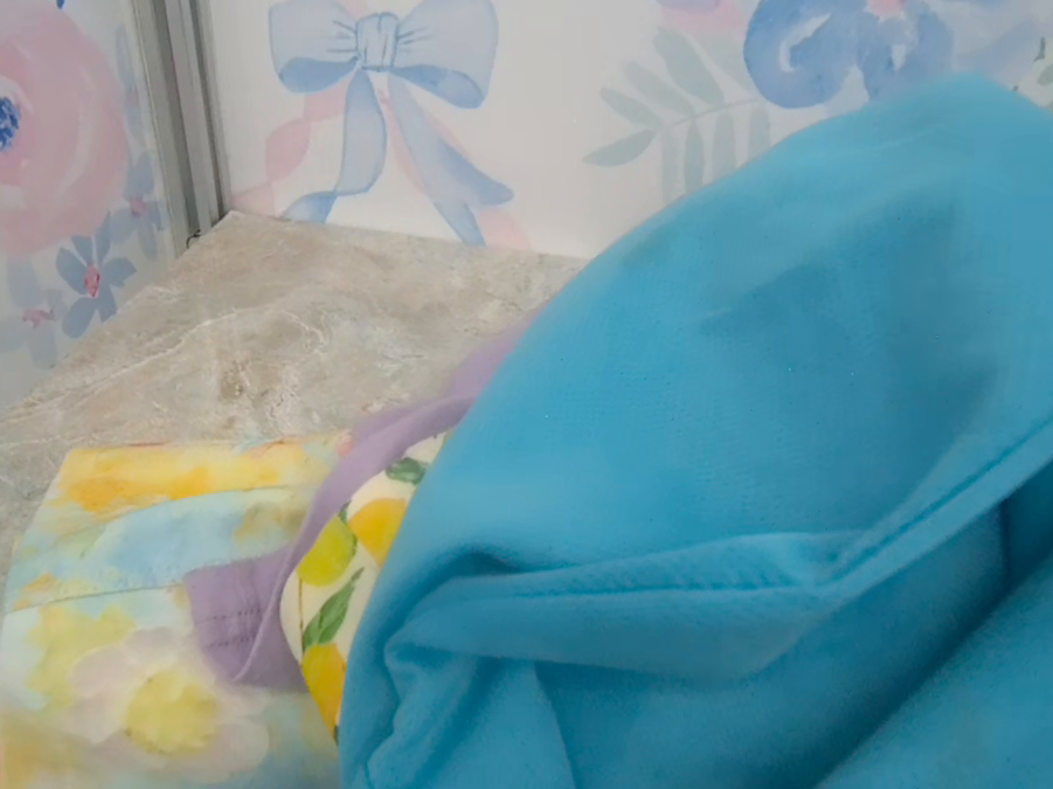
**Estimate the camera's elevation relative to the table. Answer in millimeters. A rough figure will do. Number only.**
196

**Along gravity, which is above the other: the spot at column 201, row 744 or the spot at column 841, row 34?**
spot at column 841, row 34

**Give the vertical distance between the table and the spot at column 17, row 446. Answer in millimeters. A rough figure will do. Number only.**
0

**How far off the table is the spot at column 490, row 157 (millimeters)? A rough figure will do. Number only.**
37

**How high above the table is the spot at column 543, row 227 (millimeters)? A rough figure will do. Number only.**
0

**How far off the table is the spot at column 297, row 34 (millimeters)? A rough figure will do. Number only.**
96

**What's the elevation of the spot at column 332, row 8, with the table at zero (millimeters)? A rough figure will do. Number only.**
111

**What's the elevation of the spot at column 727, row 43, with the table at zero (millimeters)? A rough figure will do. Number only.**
107

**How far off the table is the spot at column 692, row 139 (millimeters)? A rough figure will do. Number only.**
58

